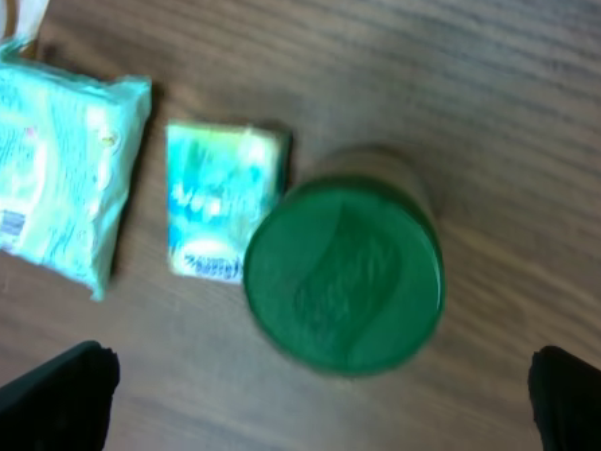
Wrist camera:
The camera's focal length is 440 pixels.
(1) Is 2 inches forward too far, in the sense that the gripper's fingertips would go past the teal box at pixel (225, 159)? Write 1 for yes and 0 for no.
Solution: 0
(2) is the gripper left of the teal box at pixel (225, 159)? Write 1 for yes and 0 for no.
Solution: 0
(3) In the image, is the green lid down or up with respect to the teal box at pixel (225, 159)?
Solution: Down
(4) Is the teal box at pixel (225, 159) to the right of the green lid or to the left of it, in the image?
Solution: Left
